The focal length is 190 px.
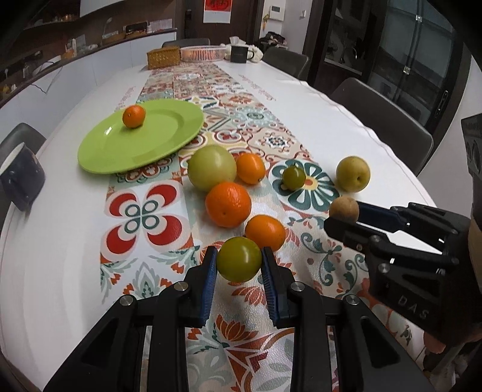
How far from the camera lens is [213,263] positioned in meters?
0.099

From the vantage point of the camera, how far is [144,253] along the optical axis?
149 mm

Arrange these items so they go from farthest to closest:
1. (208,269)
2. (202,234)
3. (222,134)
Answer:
(222,134), (202,234), (208,269)

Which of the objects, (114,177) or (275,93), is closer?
(114,177)

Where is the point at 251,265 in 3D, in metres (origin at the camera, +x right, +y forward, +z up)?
(0.008, 0.104, -0.035)

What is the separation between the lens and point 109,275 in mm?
130

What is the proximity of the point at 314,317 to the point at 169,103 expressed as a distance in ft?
1.242

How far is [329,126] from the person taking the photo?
34.1cm

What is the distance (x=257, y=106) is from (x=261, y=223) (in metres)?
0.302

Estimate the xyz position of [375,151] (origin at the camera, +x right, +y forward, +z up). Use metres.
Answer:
(0.303, 0.316, 0.119)

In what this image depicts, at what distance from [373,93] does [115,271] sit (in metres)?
0.691

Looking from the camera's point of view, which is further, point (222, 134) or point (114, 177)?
point (222, 134)

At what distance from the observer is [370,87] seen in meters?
0.381

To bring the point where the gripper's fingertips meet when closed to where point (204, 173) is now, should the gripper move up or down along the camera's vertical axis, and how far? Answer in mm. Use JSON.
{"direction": "up", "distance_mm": 64}

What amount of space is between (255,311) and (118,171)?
0.665ft

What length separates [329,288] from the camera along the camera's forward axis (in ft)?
0.469

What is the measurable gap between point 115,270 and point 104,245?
3.2 cm

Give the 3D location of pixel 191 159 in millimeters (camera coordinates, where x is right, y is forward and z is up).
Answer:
(-46, 170, 44)

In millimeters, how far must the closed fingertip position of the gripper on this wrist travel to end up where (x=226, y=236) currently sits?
40

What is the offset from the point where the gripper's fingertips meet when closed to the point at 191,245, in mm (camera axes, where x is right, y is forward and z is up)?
(-42, 29, -1)

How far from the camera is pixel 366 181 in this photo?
0.637ft

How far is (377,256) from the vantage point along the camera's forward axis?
8.3 cm

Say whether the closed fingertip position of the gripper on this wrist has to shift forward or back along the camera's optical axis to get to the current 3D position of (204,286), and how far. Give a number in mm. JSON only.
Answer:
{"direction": "back", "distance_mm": 52}

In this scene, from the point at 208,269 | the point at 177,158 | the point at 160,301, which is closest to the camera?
the point at 160,301

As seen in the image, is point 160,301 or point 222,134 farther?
point 222,134

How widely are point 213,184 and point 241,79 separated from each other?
502mm

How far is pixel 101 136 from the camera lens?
23.9 centimetres
